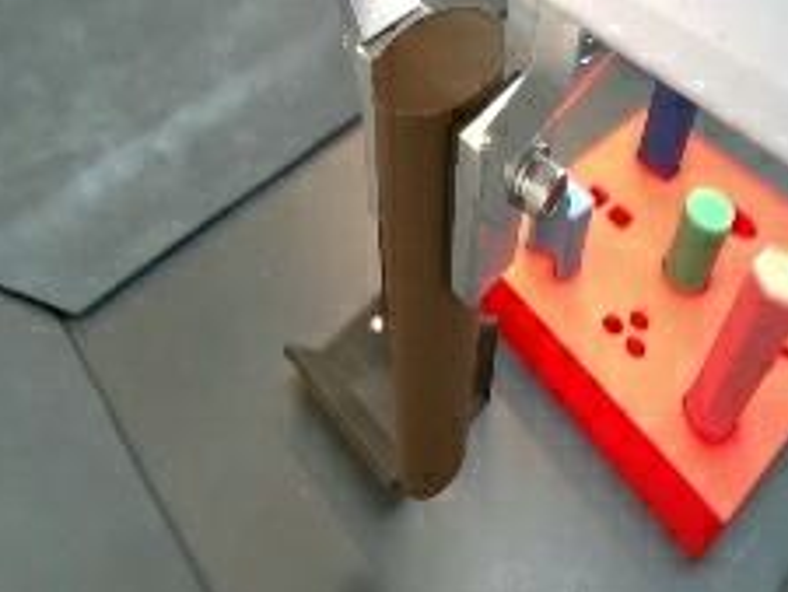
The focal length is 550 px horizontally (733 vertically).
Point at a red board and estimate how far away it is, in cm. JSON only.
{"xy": [621, 348], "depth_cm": 38.8}
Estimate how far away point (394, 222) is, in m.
0.13
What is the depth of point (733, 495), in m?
0.33
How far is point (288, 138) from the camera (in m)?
0.56
